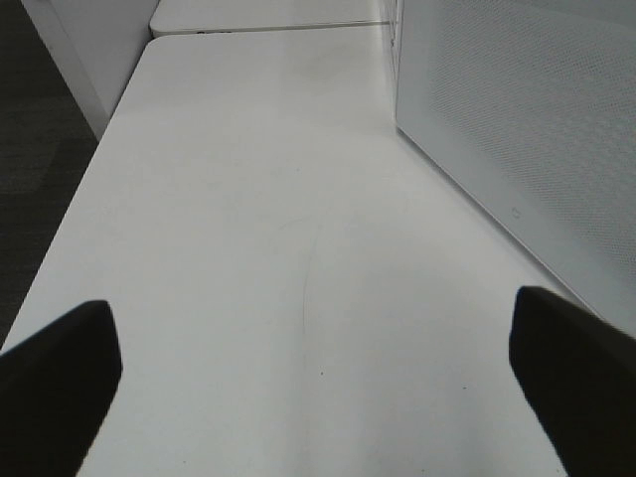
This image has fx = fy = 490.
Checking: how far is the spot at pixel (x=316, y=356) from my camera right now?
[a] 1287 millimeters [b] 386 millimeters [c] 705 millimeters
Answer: [b] 386 millimeters
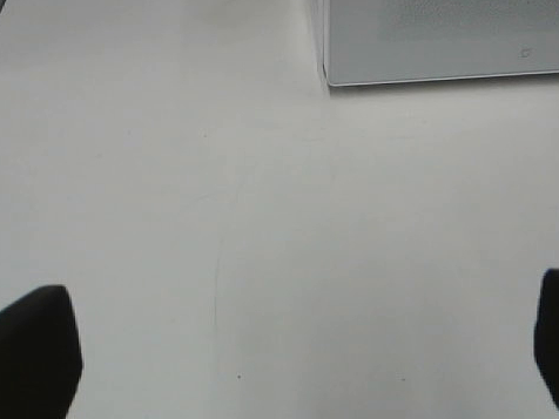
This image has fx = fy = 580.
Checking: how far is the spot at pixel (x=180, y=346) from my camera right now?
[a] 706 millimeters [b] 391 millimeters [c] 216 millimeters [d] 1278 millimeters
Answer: [b] 391 millimeters
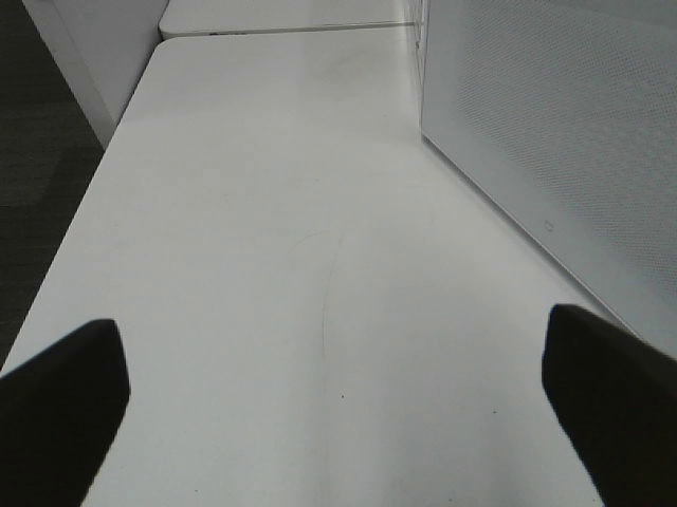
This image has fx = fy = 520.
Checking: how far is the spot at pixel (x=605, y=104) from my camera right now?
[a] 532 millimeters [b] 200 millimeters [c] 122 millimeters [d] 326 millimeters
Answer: [d] 326 millimeters
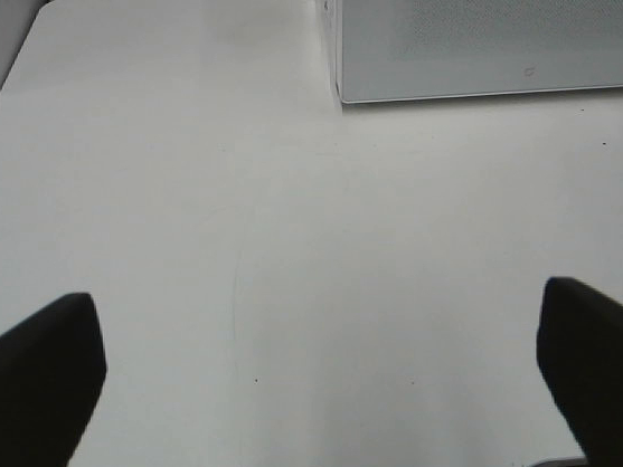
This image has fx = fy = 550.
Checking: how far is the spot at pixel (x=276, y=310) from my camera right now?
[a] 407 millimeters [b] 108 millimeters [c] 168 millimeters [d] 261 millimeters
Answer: [a] 407 millimeters
